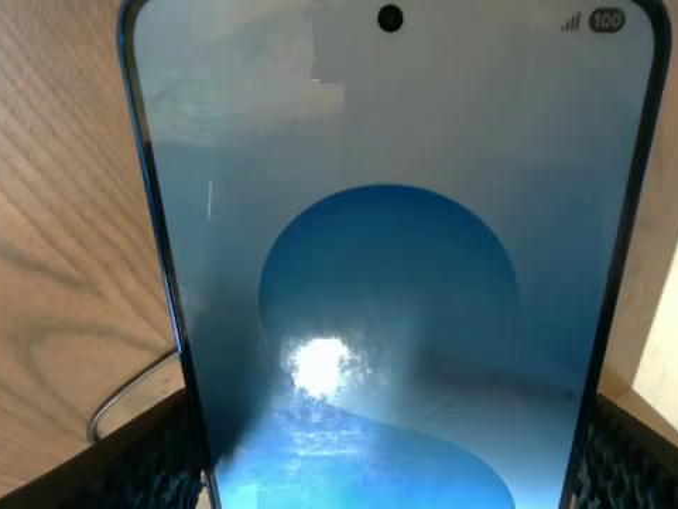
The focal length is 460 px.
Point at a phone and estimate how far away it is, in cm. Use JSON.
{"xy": [393, 143], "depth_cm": 6.9}
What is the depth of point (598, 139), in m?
0.07
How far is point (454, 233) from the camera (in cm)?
7.4
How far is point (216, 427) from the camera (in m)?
0.09
